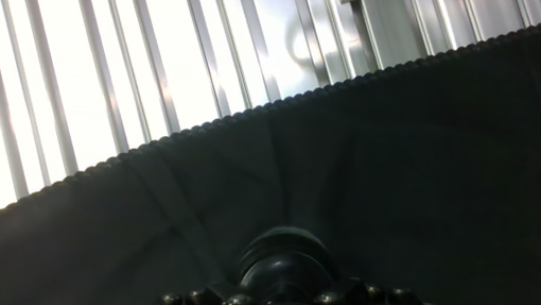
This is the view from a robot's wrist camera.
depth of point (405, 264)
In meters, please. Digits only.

0.346

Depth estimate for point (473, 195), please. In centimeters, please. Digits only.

34.8

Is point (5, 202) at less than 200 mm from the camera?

No.

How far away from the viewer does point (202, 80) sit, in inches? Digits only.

14.4

